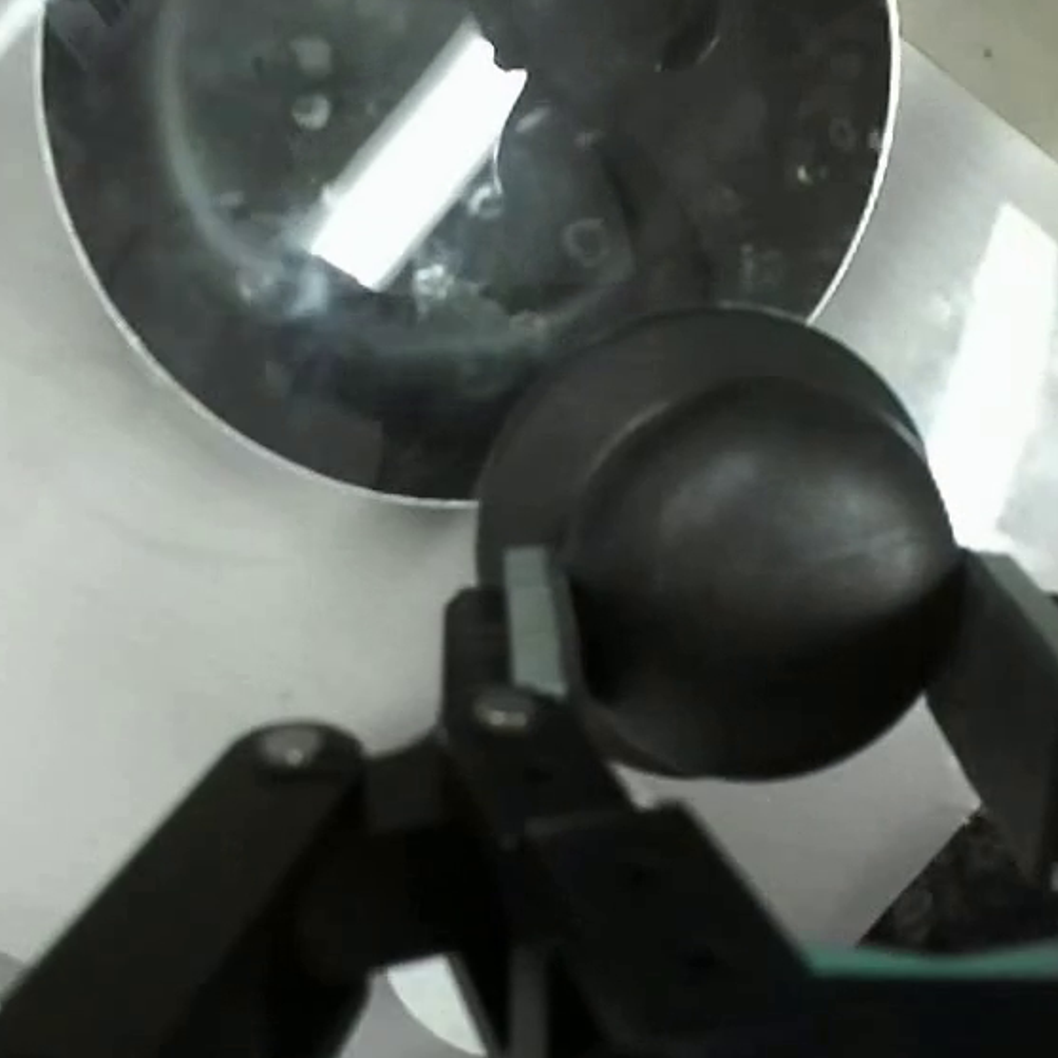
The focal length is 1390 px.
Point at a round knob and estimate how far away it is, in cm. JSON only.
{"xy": [781, 557], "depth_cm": 15.2}
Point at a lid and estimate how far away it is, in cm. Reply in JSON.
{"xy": [152, 618], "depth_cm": 54.5}
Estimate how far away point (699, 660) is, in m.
0.155
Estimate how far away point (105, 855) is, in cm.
57.9
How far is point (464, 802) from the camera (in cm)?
11.9
